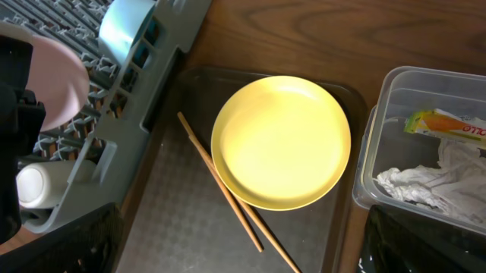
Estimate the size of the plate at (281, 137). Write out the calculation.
Actual size ≈ 18.7 cm
Opposite edges: (211, 142), (350, 142)
Size in pixels = 350 - 211 = 139 px
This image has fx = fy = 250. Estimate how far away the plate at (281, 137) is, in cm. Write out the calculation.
Distance = focal length · actual size / size in pixels = 250 · 18.7 / 139 = 33.6 cm
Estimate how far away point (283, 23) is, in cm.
40.3
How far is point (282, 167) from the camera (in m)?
0.338
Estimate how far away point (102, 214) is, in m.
0.087
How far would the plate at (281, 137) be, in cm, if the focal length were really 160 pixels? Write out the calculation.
Distance = focal length · actual size / size in pixels = 160 · 18.7 / 139 = 21.5 cm
